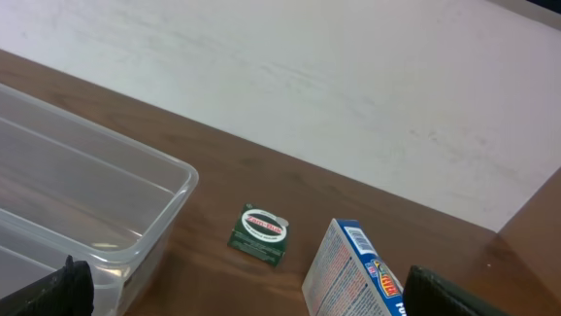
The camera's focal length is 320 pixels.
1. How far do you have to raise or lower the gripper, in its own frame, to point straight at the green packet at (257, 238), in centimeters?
Down: 13.9 centimeters
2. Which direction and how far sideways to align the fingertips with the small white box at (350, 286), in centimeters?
Right: 8.3 centimeters
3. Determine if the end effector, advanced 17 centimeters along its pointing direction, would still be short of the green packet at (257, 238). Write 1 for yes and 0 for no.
1
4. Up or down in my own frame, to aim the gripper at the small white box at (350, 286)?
Down
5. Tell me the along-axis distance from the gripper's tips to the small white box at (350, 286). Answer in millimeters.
Approx. 123 millimeters
